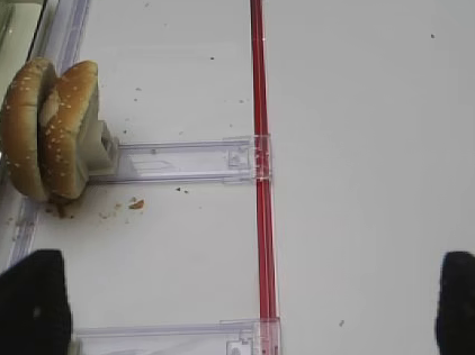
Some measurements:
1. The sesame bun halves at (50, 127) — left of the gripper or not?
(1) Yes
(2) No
(1) Yes
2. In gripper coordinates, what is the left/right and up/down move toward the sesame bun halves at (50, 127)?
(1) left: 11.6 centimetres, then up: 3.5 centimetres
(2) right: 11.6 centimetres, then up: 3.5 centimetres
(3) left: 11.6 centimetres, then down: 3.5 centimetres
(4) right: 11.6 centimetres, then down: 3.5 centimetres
(3) left: 11.6 centimetres, then down: 3.5 centimetres
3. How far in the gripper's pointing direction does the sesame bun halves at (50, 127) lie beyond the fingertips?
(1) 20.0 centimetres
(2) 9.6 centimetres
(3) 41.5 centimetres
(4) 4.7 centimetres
(1) 20.0 centimetres
